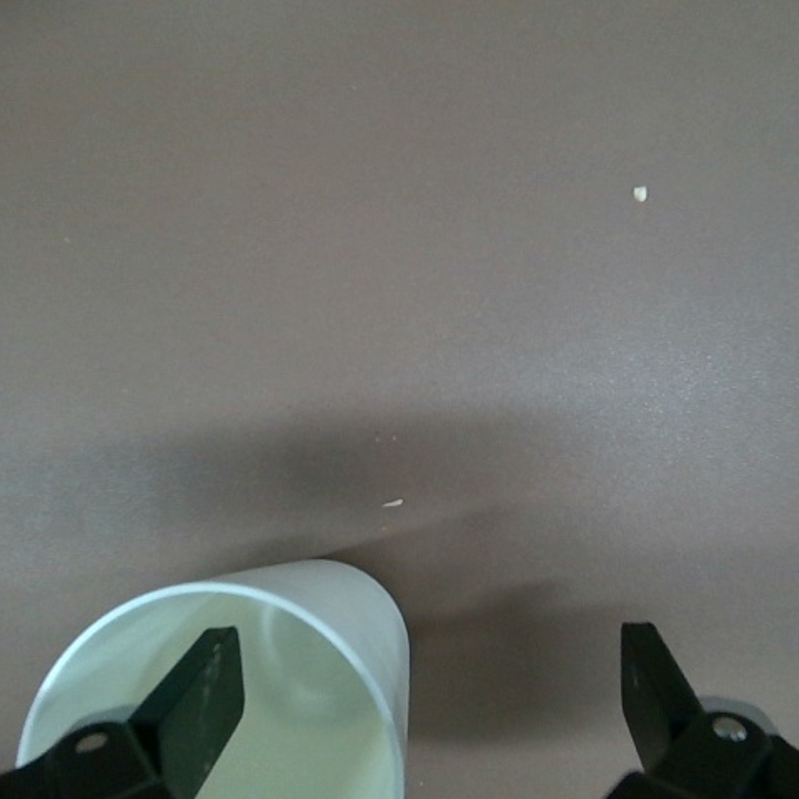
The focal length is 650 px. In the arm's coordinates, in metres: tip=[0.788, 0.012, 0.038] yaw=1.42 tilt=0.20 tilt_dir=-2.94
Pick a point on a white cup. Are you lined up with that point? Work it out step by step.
White cup: pixel (320, 733)
Where the gripper would land: (447, 600)
Gap right in the picture: about -0.041 m
Gap up in the picture: about -0.042 m
Picture right, in the arm's axes = (cos(yaw), sin(yaw)) = (cos(1.42), sin(1.42)) = (0.150, 0.989)
Picture up, in the arm's axes = (-sin(yaw), cos(yaw)) = (-0.989, 0.150)
Move = gap right * picture right + gap up * picture up = -0.041 * (0.150, 0.989) + (-0.042) * (-0.989, 0.150) = (0.035, -0.047) m
New position = tip + move = (0.788, 0.012) + (0.035, -0.047) = (0.823, -0.035) m
Distance to move = sqrt(0.035^2 + (-0.047)^2) = 0.059 m
Lined up (within 0.02 m)? 0.059 >= 0.02, so no
